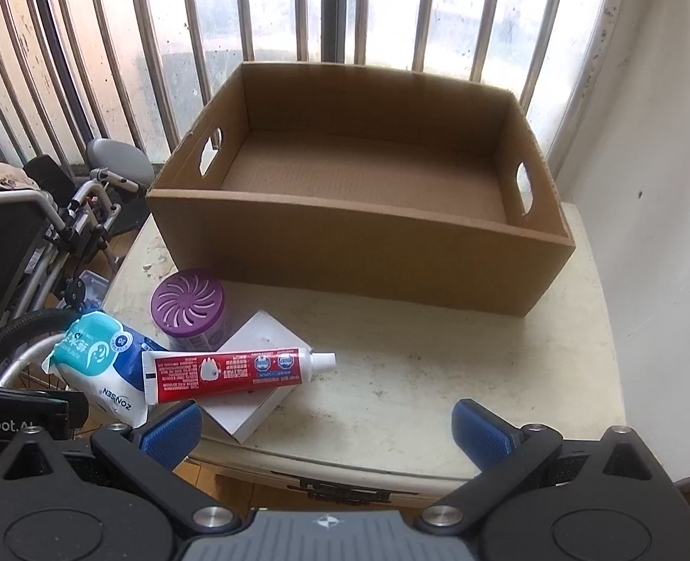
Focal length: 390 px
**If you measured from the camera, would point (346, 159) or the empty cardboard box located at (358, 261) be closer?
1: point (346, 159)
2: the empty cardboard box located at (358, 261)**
2: the empty cardboard box located at (358, 261)

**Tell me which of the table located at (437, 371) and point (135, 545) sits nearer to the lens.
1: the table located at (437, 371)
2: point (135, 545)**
2: point (135, 545)

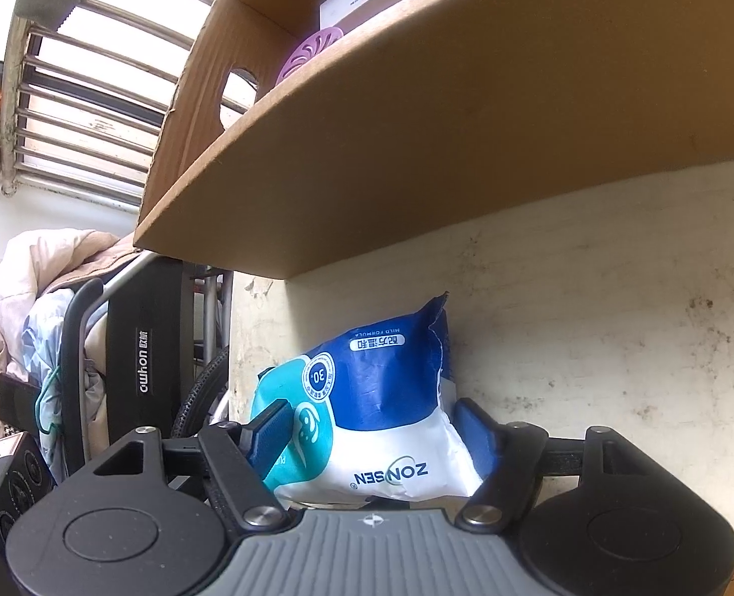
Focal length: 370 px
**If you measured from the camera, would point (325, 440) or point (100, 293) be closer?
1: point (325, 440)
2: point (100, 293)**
1: point (325, 440)

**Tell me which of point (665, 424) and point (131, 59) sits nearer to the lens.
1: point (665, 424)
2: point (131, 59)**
1: point (665, 424)

